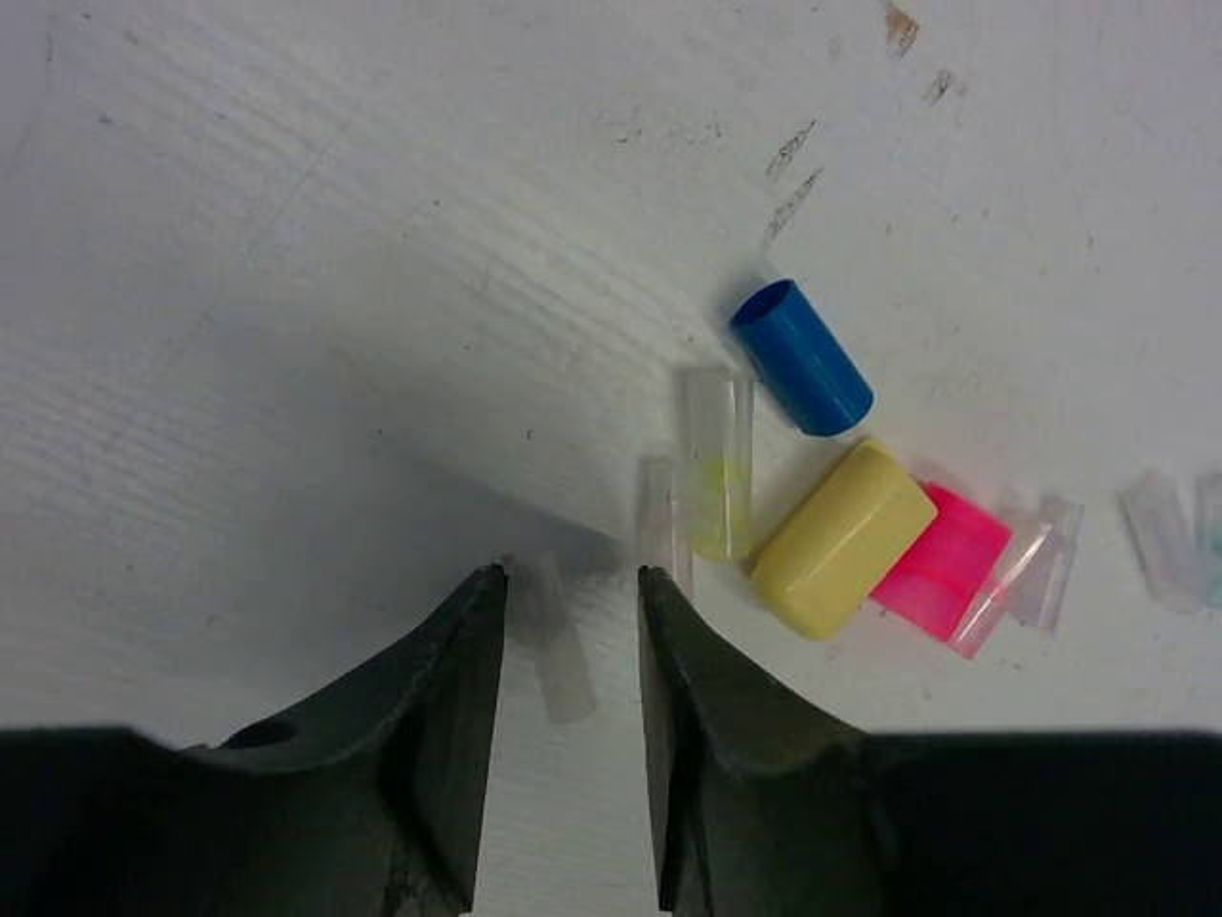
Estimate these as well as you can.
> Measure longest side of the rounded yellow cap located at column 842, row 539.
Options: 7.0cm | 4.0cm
4.0cm
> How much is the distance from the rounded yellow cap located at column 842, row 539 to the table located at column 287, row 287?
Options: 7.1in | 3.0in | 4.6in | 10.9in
4.6in
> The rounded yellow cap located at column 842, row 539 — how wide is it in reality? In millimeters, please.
23mm.
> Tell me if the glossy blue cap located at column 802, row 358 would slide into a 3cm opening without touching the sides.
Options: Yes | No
Yes
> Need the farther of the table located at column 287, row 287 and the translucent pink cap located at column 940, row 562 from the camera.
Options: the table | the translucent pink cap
the translucent pink cap
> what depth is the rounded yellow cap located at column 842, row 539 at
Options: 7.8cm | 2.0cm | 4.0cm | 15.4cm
15.4cm
